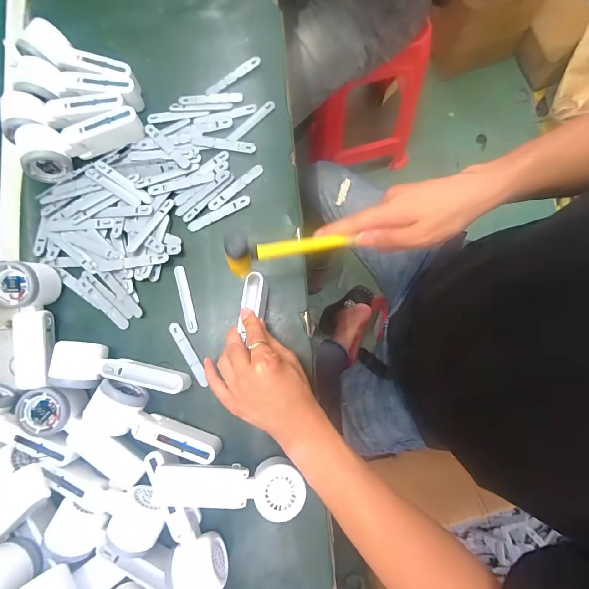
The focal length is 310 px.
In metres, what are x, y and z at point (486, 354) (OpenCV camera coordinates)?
(0.235, 0.075, 0.382)

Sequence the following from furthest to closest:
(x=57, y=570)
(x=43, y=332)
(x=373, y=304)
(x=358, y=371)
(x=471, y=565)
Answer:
1. (x=373, y=304)
2. (x=358, y=371)
3. (x=43, y=332)
4. (x=57, y=570)
5. (x=471, y=565)

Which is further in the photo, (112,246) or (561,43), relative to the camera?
(561,43)

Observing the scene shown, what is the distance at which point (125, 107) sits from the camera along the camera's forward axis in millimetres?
448

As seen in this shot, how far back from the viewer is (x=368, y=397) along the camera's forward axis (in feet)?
1.746

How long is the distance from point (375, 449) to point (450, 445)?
19.2 cm

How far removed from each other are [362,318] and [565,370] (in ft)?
1.901

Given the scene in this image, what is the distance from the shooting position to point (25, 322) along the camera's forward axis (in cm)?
40.6

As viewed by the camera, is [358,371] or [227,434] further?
[358,371]

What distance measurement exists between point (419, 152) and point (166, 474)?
1.330m

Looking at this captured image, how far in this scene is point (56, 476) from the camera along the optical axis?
35.8 centimetres

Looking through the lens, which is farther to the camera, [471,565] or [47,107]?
[47,107]

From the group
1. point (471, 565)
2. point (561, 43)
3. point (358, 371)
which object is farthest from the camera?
point (561, 43)

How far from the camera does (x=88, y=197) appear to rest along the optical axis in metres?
0.454

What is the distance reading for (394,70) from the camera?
844mm

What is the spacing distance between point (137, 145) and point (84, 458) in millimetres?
431

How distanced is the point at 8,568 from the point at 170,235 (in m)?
0.418

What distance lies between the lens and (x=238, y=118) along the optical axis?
1.564ft

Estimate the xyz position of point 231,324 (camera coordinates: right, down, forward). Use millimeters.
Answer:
(-88, 44, 436)

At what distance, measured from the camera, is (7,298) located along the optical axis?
39.3 centimetres

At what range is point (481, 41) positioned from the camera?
117.5 centimetres

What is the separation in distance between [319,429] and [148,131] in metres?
0.469

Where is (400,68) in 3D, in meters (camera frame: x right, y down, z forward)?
(0.271, -0.573, 0.844)
